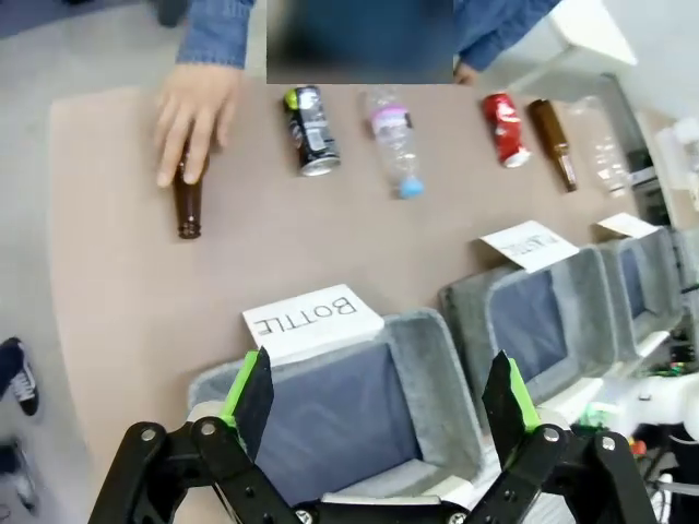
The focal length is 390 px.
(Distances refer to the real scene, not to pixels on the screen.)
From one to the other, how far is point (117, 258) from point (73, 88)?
3.724 feet

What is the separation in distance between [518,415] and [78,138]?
0.542 metres

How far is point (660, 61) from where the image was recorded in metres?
1.770

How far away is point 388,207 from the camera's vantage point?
1.734ft

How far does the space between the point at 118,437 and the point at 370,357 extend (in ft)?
1.066

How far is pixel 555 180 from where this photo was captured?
0.662m

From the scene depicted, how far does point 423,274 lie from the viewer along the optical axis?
0.546m

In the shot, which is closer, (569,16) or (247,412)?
(247,412)

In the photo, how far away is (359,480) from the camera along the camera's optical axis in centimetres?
47.0

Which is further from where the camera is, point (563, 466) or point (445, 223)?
point (445, 223)

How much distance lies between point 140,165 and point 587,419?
41.25 inches

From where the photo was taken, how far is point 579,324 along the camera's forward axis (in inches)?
24.23

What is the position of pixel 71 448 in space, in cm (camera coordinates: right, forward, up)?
(-83.5, 86.5, -48.6)

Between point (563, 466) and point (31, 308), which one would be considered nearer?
point (563, 466)

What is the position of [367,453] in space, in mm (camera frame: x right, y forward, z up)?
(13, 476, -222)

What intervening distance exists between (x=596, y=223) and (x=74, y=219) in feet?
2.915

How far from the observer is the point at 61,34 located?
0.993 meters

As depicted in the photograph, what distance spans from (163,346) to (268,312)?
129 mm

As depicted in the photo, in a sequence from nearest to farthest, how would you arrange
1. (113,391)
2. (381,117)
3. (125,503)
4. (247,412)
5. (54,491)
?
1. (125,503)
2. (247,412)
3. (113,391)
4. (381,117)
5. (54,491)

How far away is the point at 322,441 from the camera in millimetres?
457

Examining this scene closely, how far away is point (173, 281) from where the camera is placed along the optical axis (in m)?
0.428

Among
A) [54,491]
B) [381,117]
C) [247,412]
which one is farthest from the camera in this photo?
[54,491]

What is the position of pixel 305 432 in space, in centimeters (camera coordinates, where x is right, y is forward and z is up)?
(-6.3, 45.0, -18.2)
